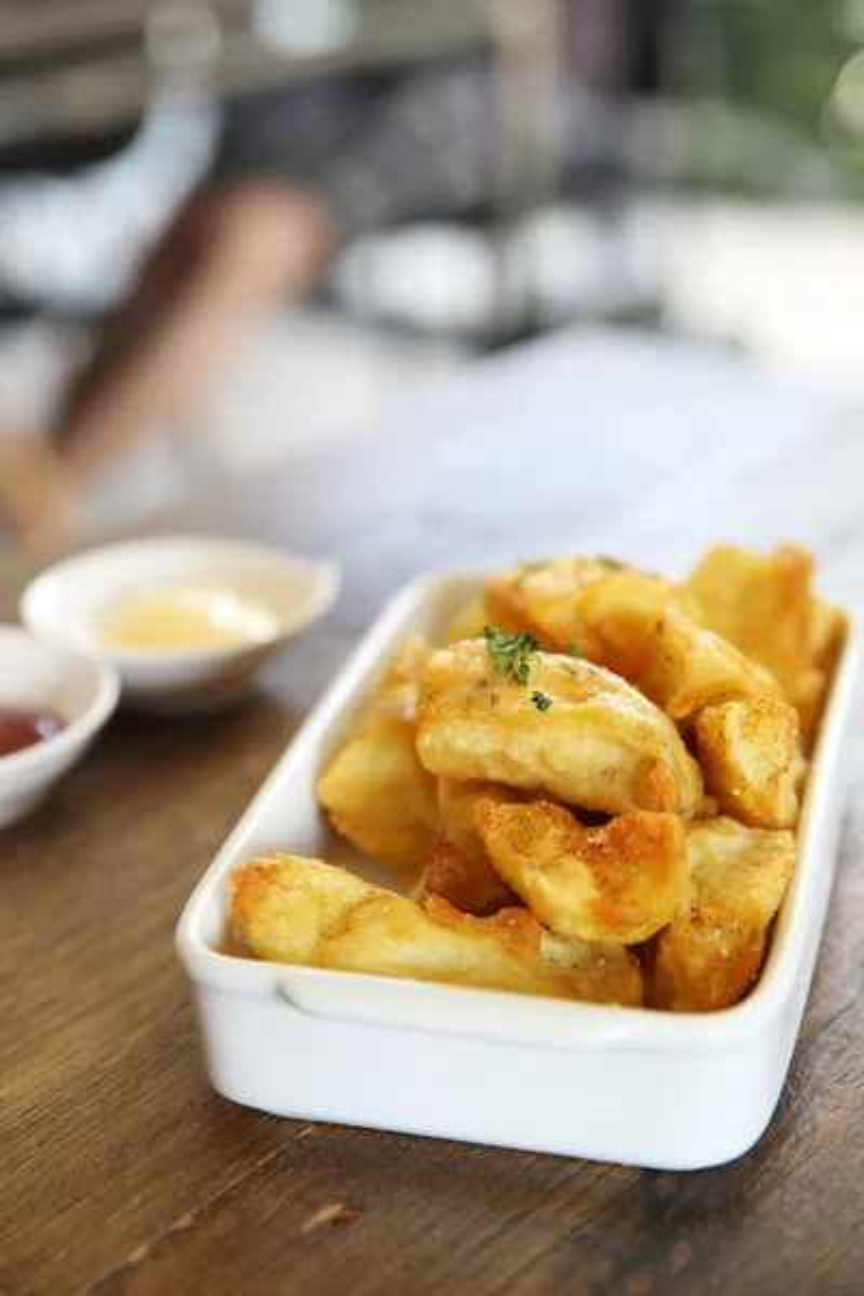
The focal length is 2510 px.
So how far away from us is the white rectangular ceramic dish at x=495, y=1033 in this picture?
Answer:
17.6 in
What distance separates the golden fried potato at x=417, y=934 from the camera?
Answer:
18.2 in
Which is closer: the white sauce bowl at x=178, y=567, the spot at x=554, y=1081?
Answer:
the spot at x=554, y=1081
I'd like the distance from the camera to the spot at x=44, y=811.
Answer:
23.4 in
